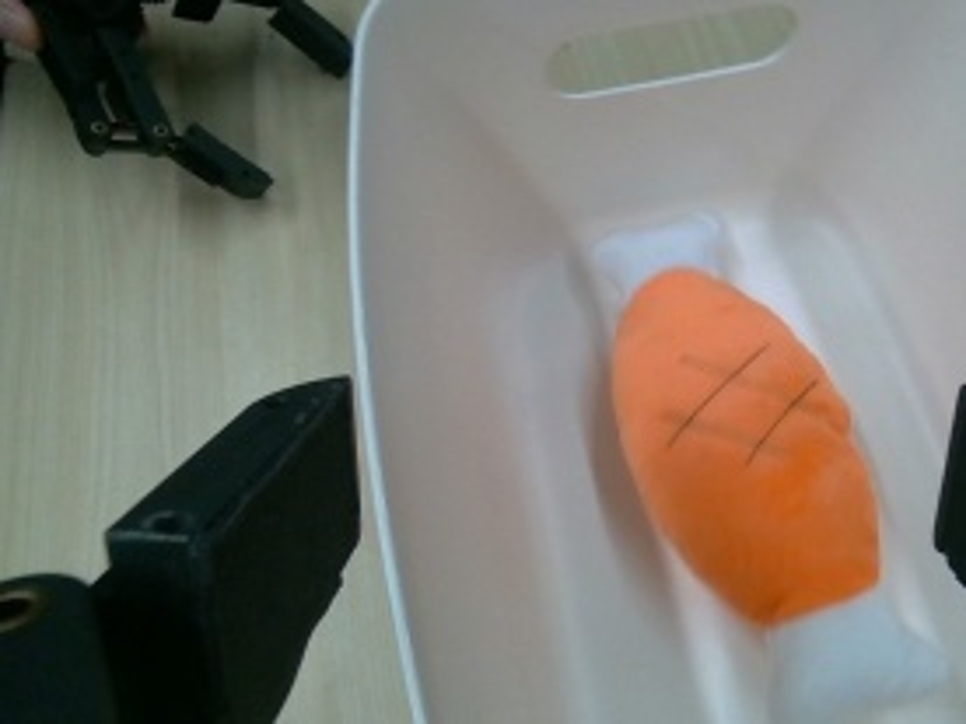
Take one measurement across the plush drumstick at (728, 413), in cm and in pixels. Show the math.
Actual size ≈ 18.6 cm
Opposite edges: (659, 227), (842, 715)
Apparent size = √((842 − 659)² + (715 − 227)²) = 521 px
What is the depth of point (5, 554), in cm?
28.8
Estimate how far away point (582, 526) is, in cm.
28.1
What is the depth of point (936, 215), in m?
0.27
